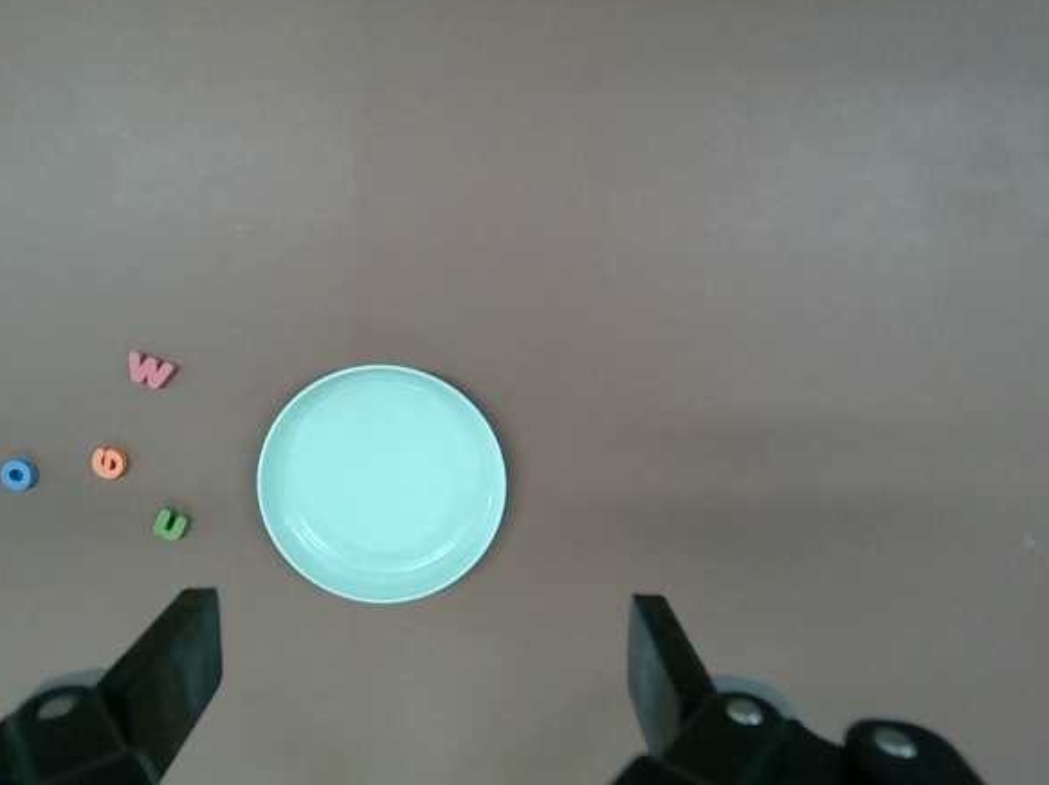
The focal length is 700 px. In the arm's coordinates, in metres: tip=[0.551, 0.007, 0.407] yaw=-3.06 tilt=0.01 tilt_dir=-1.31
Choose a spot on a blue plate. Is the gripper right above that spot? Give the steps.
Blue plate: pixel (383, 461)
Where the gripper would land: (459, 374)
Gap right in the image ~ -0.063 m
Gap up in the image ~ -0.072 m
Image right, in the arm's axes = (cos(yaw), sin(yaw)) = (cos(-3.06), sin(-3.06)) = (-0.997, -0.082)
Image up, in the arm's axes = (-sin(yaw), cos(yaw)) = (0.082, -0.997)
Move = gap right * image right + gap up * image up = -0.063 * (-0.997, -0.082) + (-0.072) * (0.082, -0.997) = (0.057, 0.077) m
New position = tip + move = (0.551, 0.007) + (0.057, 0.077) = (0.608, 0.084) m
Length of the move = sqrt(0.057**2 + 0.077**2) = 0.096 m
Lined up (within 0.02 m)? 0.096 >= 0.02, so no
